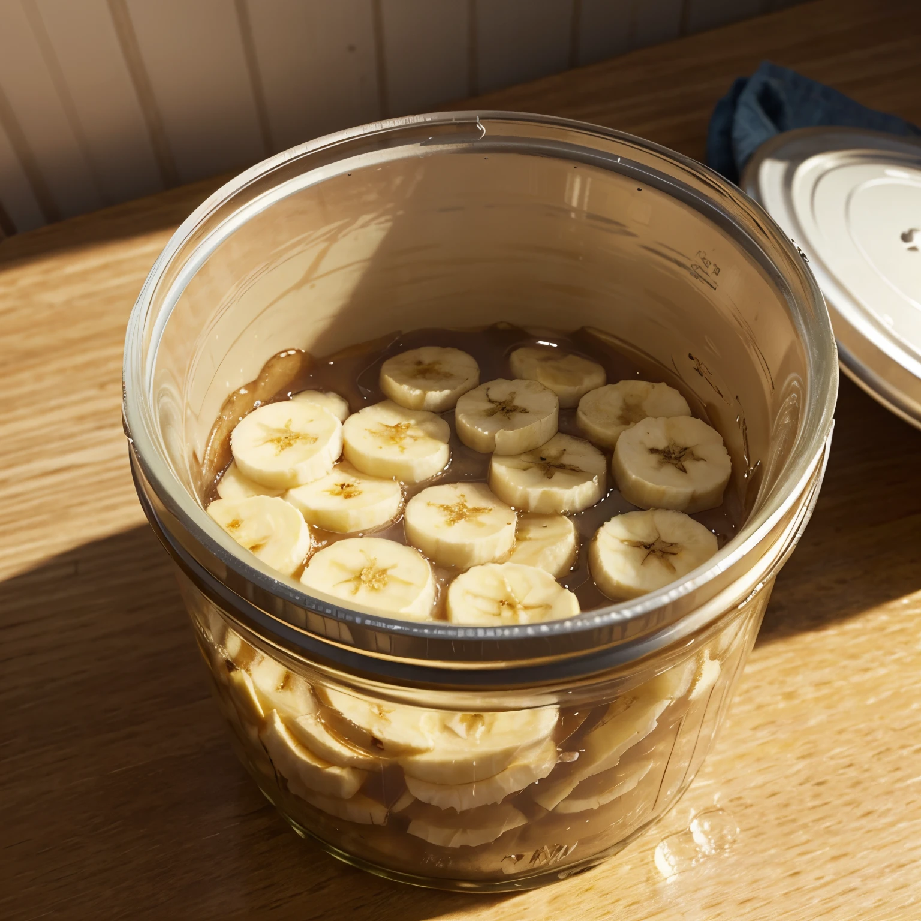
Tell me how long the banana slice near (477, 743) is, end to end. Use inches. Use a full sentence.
A ruler laid along the banana slice near (477, 743) would read about 1.5 inches.
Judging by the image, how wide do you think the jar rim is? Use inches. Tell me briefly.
Width-wise, the jar rim comes in at 6.2 inches.
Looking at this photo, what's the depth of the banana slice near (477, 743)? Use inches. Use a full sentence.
The distance between the camera and the banana slice near (477, 743) comes out to 14.3 inches.
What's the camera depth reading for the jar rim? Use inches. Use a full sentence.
In camera coordinates, the jar rim has a depth of 12.7 inches.
